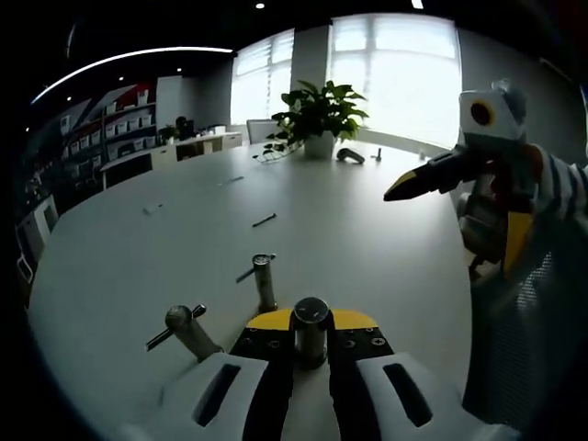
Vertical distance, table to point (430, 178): 0.12 m.
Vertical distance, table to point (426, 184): 0.11 m.
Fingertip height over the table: 0.05 m.
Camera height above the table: 0.16 m.
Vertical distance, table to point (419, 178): 0.12 m.
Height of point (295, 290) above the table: 0.00 m.
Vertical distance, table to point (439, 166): 0.14 m.
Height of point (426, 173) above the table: 0.12 m.
